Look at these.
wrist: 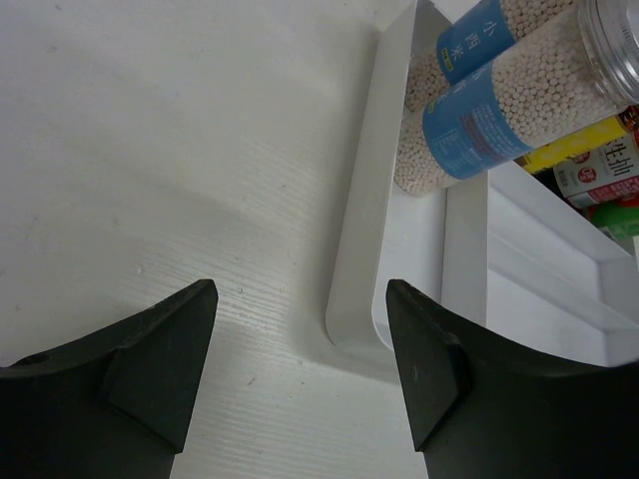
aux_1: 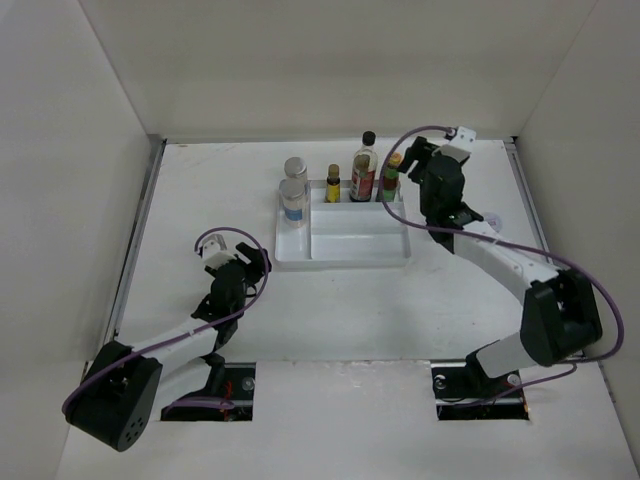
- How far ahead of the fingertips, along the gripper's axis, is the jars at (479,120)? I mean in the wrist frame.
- 11.3 cm from the fingertips.
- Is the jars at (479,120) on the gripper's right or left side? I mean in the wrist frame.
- The jars at (479,120)? right.
